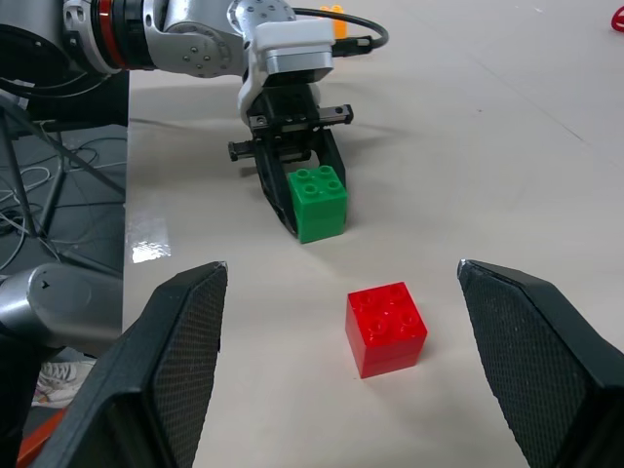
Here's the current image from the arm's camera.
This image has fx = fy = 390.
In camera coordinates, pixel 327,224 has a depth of 0.244 metres.
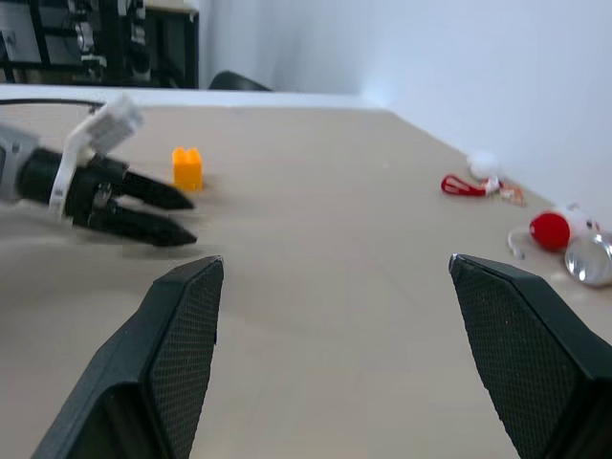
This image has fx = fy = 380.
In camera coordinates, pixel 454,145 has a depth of 0.725 metres.
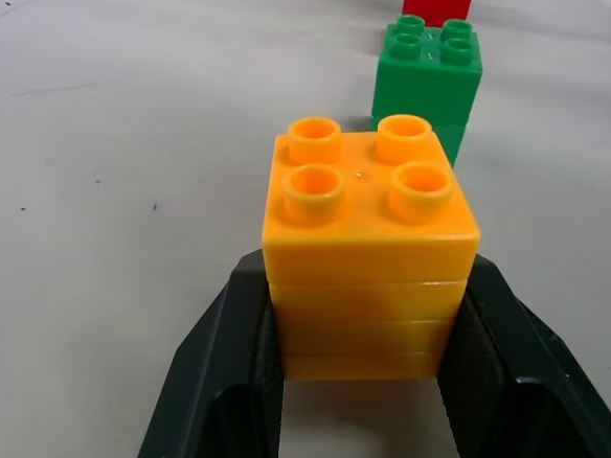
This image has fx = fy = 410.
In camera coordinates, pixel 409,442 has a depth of 0.076 metres.
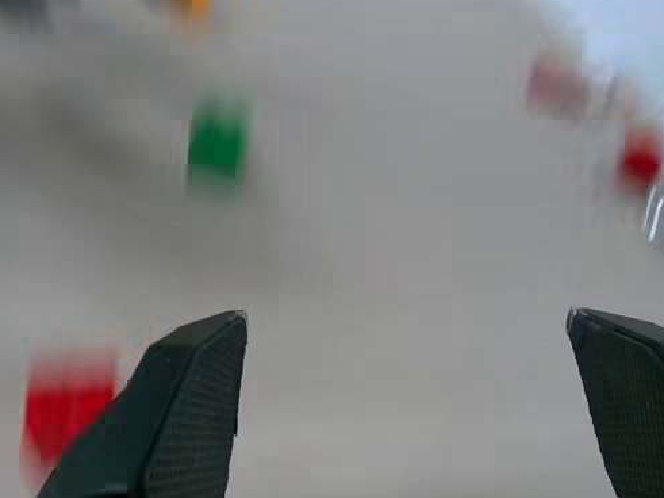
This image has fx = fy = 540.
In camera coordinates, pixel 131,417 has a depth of 0.063 metres.
